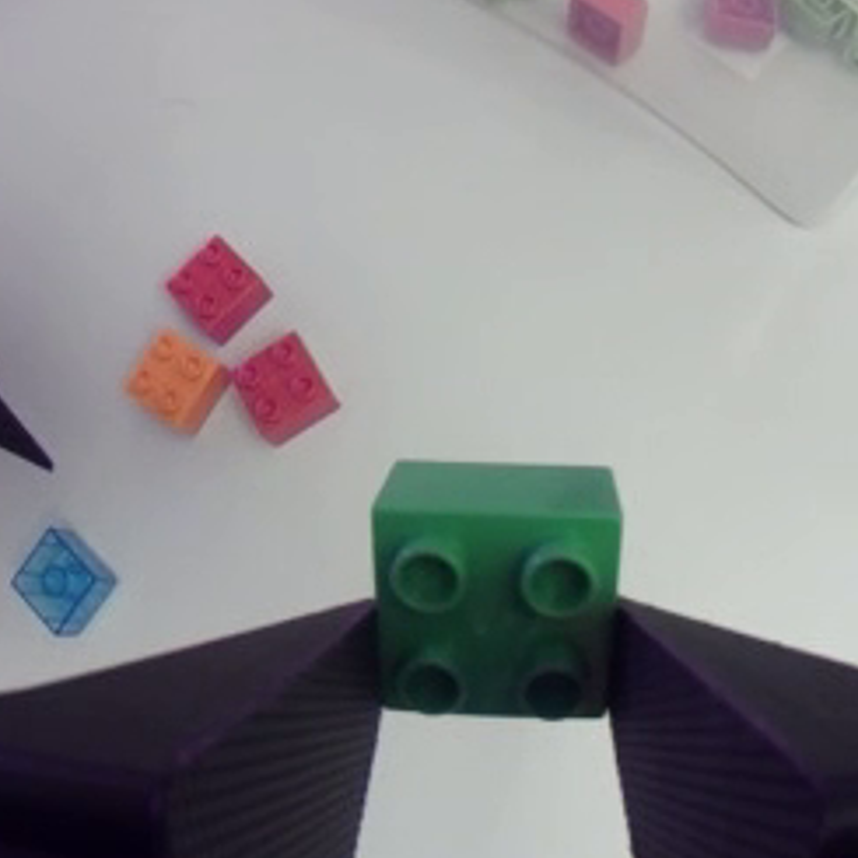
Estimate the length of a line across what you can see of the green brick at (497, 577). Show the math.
True size ≈ 3.3 cm
Endpoints: (497, 464), (497, 716)
Size in pixels = 716 - 464 = 252 px
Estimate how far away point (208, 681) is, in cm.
6.1
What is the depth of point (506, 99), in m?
0.35
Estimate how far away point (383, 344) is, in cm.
32.1
